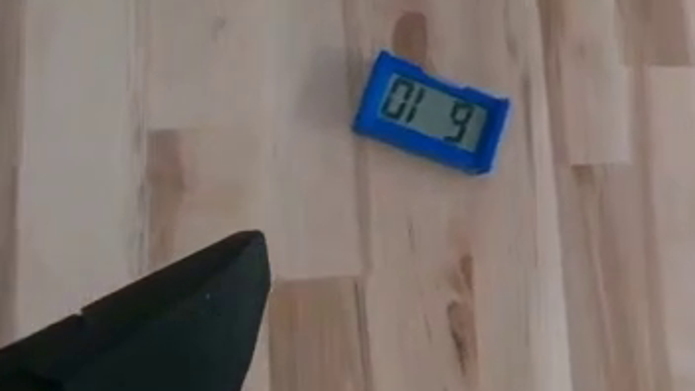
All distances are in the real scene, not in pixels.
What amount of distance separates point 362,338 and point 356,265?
3.0cm

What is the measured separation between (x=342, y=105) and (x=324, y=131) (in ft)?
0.045

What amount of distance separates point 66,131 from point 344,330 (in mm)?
134

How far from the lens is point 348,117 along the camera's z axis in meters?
0.281

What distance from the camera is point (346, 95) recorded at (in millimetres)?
281

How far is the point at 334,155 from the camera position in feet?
0.916

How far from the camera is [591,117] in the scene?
0.297m

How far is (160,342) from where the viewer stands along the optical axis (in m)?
0.079

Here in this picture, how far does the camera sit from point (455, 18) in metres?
0.291

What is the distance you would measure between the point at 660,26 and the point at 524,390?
7.67 inches

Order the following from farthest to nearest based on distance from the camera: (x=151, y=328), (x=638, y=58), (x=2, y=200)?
(x=638, y=58)
(x=2, y=200)
(x=151, y=328)

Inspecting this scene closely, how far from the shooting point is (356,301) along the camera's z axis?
27.6cm

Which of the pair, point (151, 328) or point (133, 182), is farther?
point (133, 182)

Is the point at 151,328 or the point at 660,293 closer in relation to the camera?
the point at 151,328

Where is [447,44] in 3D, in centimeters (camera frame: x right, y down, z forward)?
(4.6, -7.0, 29.0)

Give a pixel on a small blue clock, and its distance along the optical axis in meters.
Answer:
(433, 113), 0.274 meters

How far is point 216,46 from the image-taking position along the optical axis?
275 millimetres

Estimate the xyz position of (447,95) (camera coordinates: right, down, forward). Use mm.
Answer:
(44, -44, 275)
